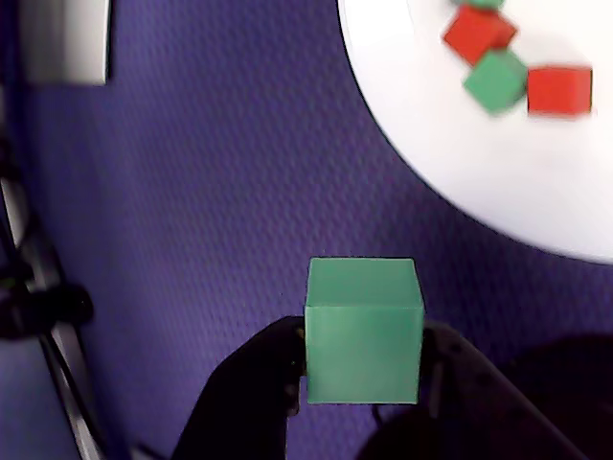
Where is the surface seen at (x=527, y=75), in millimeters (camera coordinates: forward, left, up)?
(212, -81, 67)

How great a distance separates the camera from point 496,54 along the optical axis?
0.701 ft

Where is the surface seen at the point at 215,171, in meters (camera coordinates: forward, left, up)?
(0.312, 0.078, 0.034)

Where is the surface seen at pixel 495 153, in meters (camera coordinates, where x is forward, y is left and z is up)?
(0.232, -0.069, 0.034)

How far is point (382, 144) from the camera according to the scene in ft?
0.850

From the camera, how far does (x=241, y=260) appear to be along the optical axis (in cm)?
31.5

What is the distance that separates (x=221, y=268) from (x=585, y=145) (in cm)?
22.8

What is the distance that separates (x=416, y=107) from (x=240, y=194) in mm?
118

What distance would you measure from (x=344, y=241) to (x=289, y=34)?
0.380 feet

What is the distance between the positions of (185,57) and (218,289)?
0.152 m

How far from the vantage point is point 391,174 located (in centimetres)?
26.0

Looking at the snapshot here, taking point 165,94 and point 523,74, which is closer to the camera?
point 523,74

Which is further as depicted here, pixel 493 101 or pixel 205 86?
pixel 205 86

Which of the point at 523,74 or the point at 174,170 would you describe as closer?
the point at 523,74

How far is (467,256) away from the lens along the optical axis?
250 mm

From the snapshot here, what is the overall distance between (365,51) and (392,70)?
0.018 metres

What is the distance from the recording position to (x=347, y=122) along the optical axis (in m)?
0.264

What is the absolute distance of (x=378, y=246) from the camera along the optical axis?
270 mm

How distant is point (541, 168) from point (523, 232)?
3.0 cm

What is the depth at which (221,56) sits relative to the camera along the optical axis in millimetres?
292

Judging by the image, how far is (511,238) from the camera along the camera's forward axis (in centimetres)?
23.6
